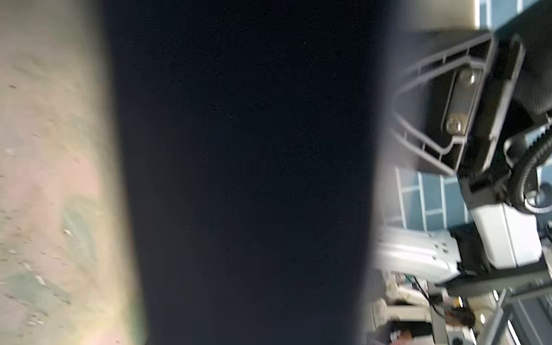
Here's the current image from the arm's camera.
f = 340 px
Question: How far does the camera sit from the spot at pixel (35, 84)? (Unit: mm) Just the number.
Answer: 266

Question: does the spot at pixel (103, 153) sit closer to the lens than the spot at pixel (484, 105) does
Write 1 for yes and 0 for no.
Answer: 0

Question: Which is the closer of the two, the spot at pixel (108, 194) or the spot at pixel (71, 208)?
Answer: spot at pixel (71, 208)

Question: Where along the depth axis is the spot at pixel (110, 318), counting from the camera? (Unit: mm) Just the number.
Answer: 264

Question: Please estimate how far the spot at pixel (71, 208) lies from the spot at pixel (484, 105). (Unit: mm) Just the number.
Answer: 285

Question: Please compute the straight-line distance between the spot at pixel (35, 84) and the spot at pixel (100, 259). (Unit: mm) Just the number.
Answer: 133

